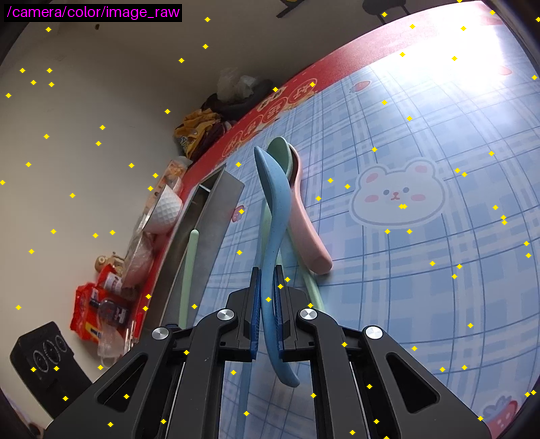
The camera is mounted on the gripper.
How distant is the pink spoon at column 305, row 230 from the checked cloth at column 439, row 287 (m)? ~0.087 meters
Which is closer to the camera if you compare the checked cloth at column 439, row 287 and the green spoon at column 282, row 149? the checked cloth
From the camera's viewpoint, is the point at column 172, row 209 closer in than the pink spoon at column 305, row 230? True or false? false
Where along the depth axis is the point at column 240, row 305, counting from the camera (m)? ~0.088 meters
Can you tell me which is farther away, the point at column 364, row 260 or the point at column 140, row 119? the point at column 140, row 119
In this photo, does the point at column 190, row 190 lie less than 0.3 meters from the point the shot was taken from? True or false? false
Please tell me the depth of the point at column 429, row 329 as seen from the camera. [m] ~0.063 meters
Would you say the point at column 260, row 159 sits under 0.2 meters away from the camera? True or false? true
